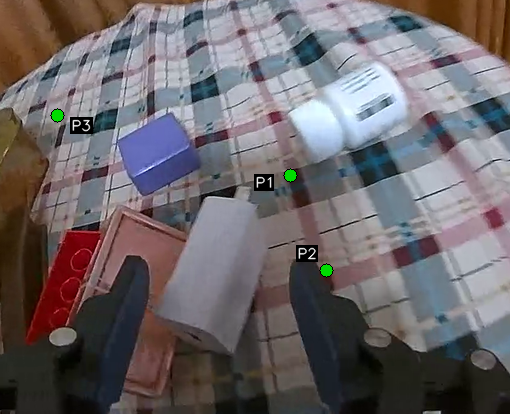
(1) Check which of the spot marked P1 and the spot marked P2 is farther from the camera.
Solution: spot marked P1
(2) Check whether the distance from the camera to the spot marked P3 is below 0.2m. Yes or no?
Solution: No
